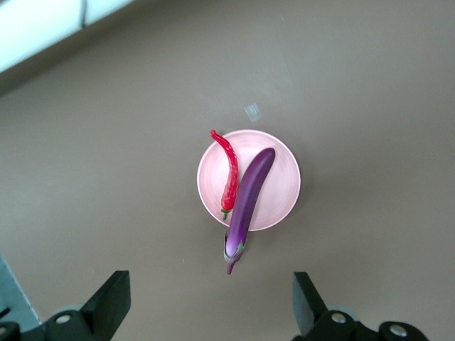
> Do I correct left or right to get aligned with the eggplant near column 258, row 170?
right
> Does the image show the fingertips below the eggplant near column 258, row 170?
yes
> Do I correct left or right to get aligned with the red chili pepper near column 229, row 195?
right
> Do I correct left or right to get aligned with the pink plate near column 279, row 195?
right
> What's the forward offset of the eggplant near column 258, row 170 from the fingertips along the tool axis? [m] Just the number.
0.346
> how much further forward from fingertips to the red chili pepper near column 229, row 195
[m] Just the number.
0.371
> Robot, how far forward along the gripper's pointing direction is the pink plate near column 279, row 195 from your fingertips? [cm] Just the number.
37.0
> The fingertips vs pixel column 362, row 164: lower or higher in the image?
lower
